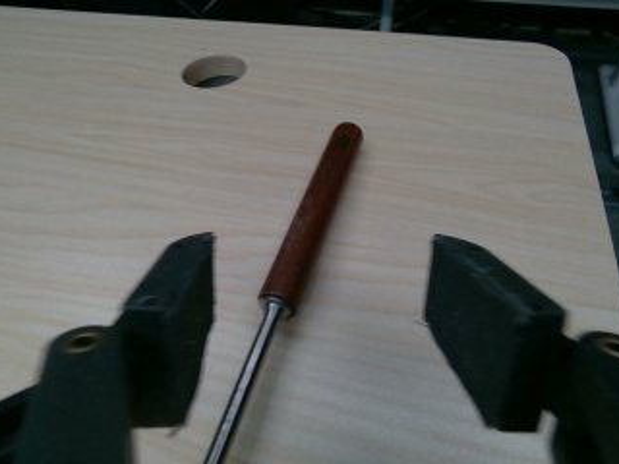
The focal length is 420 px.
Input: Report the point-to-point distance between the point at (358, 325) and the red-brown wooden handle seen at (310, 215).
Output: 52 mm
